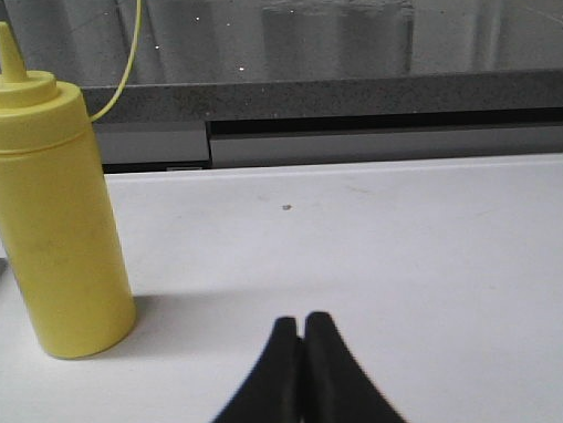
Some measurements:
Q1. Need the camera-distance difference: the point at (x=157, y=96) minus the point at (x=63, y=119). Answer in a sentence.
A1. The camera's distance to the point at (x=157, y=96) is greater than its distance to the point at (x=63, y=119) by 0.259 metres.

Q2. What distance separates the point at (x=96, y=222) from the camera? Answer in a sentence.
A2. The distance between the lens and the point at (x=96, y=222) is 0.323 metres.

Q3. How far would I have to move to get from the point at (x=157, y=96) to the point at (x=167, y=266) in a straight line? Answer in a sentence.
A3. The vector from the point at (x=157, y=96) to the point at (x=167, y=266) has a length of 0.194 metres.

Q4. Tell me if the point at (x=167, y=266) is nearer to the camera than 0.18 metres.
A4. no

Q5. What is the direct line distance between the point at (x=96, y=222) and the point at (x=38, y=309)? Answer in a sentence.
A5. Going straight from the point at (x=96, y=222) to the point at (x=38, y=309) covers 0.067 metres.

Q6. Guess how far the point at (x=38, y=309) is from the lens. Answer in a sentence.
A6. In camera coordinates, the point at (x=38, y=309) has a depth of 0.337 metres.

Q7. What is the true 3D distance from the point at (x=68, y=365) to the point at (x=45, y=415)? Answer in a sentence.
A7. The straight-line distance between the point at (x=68, y=365) and the point at (x=45, y=415) is 0.038 metres.

